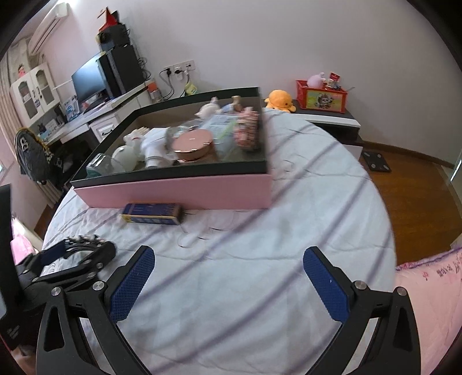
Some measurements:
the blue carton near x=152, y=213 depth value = 18.3 centimeters
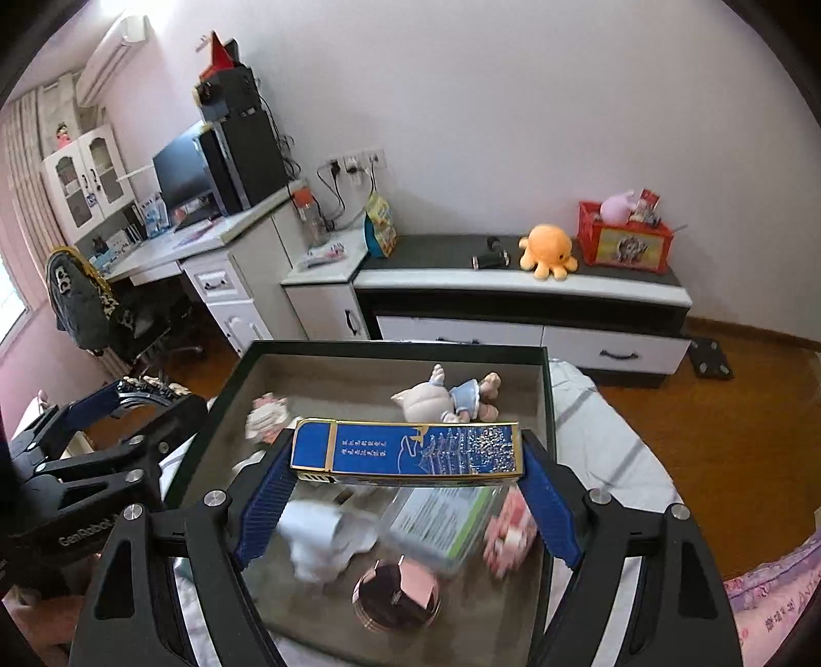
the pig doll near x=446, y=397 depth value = 23.6 centimeters
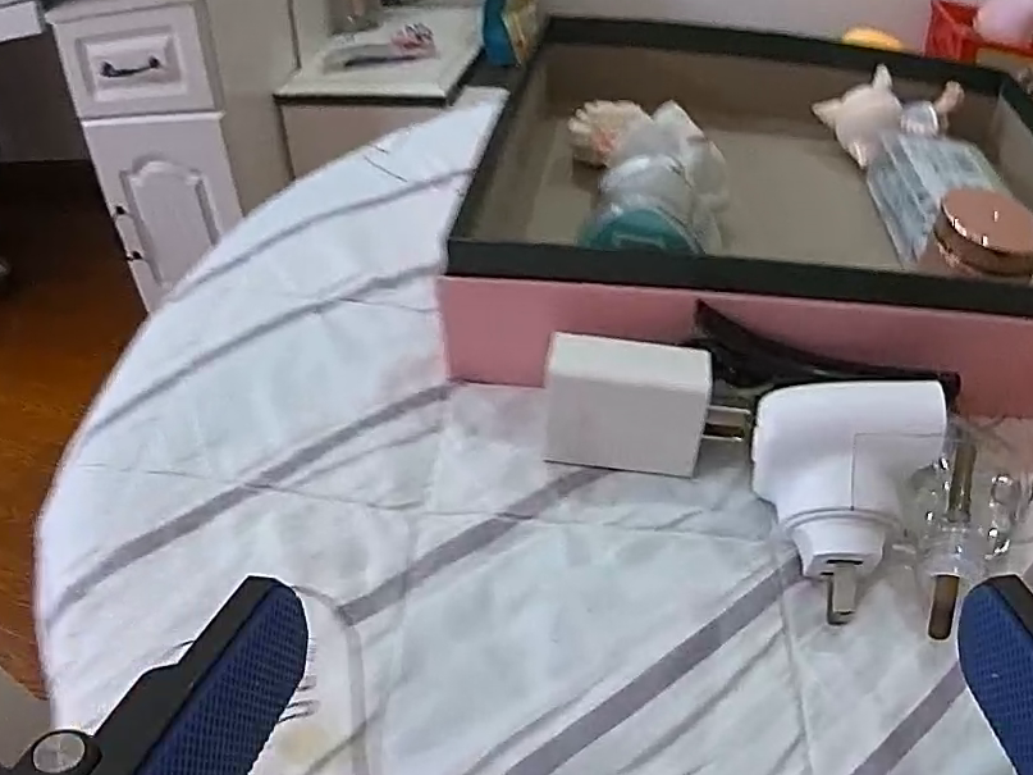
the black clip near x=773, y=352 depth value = 25.3 centimeters
